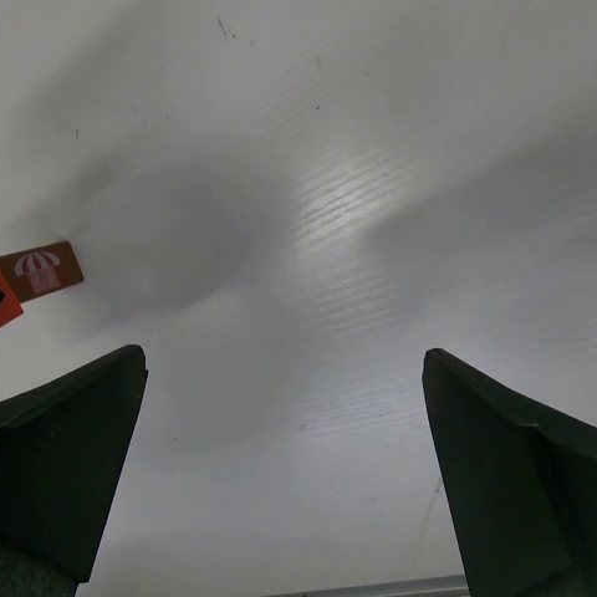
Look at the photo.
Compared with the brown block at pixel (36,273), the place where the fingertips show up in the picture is lower.
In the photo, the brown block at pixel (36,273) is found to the left of the gripper.
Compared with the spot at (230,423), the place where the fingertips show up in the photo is higher.
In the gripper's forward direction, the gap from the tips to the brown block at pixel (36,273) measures 4.8 inches.
